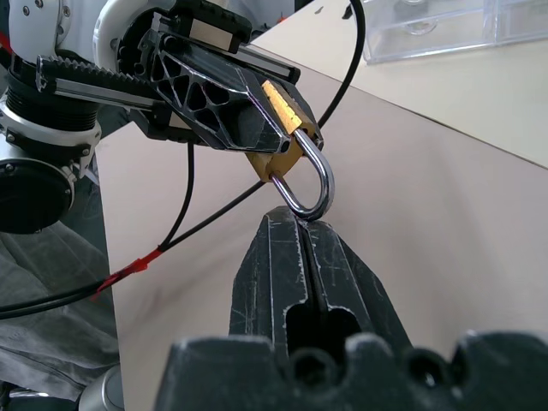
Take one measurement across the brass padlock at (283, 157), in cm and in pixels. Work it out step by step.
Real span ≈ 2.1 cm
Endpoints: (260, 178), (316, 128)
Span in pixels = √((316 − 260)² + (178 − 128)²) = 75 px
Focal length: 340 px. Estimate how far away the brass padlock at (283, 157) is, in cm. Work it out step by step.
Distance = focal length × real span / span in pixels = 340 × 2.1 / 75 = 9.5 cm
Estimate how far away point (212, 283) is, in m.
0.289
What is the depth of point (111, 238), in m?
0.386
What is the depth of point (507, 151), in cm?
26.6
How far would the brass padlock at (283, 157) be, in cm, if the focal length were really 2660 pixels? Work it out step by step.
Distance = focal length × real span / span in pixels = 2660 × 2.1 / 75 = 74.5 cm
